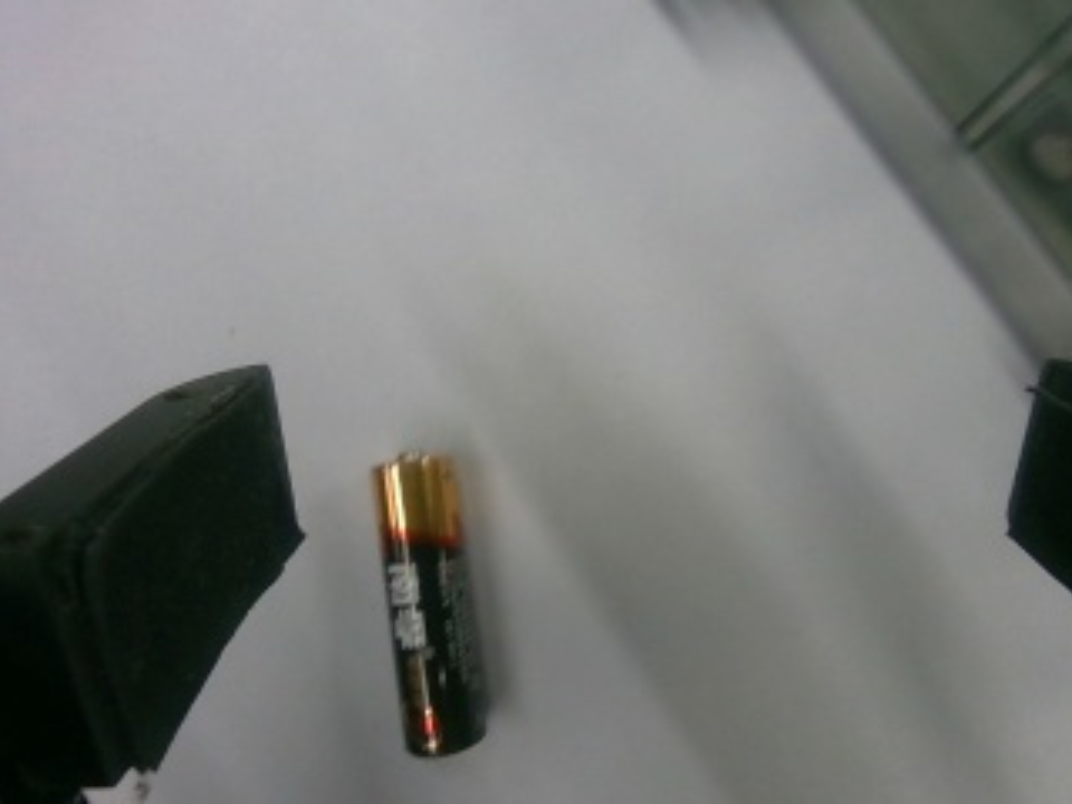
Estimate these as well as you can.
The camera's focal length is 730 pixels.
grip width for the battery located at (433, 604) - 14 mm
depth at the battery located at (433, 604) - 119 mm
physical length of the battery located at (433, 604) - 49 mm
